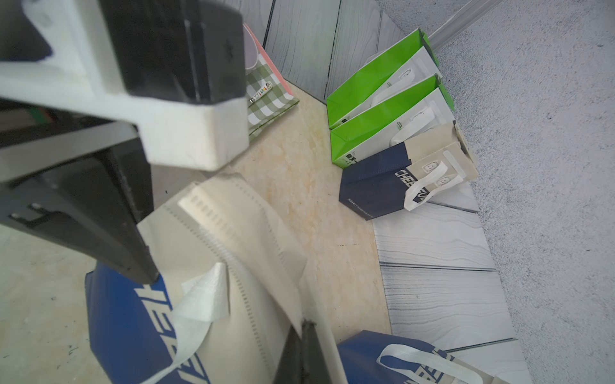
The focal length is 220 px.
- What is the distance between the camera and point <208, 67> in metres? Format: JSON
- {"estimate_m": 0.062}
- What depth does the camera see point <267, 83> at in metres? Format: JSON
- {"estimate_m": 0.467}
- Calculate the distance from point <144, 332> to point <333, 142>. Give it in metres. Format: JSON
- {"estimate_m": 0.522}
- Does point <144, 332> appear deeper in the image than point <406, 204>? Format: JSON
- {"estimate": false}
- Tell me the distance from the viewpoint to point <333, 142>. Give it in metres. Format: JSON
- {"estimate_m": 0.573}
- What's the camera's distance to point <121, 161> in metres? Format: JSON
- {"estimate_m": 0.109}
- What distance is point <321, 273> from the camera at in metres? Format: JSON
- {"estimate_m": 0.446}
